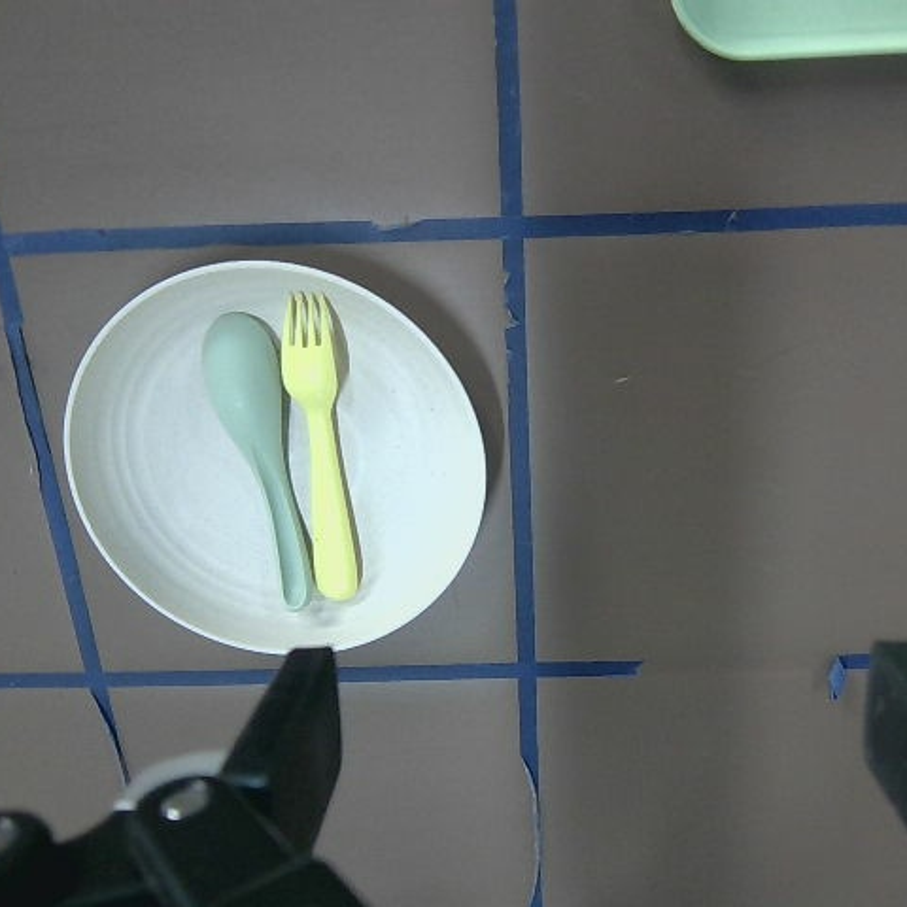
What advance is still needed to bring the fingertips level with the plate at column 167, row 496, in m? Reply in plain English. The remaining forward travel before the fingers are even with the plate at column 167, row 496 is 0.273 m.
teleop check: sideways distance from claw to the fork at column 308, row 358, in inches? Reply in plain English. Laterally, the fork at column 308, row 358 lies away from the gripper tips by 4.8 in to the left.
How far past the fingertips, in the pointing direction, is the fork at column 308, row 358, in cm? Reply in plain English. The forward distance from the fingertips along the gripper's axis to the fork at column 308, row 358 is 25.4 cm.
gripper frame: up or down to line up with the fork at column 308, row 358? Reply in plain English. In gripper coordinates, pointing straight at the fork at column 308, row 358 requires the gripper to move up.
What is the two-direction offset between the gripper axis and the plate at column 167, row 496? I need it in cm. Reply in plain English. Aligning the claw with the plate at column 167, row 496 in the end effector's frame takes 20.2 cm to the left and 4.2 cm down.
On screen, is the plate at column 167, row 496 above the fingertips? Yes.
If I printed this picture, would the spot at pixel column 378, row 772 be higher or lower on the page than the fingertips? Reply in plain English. In the picture, the spot at pixel column 378, row 772 appears lower than the fingertips.
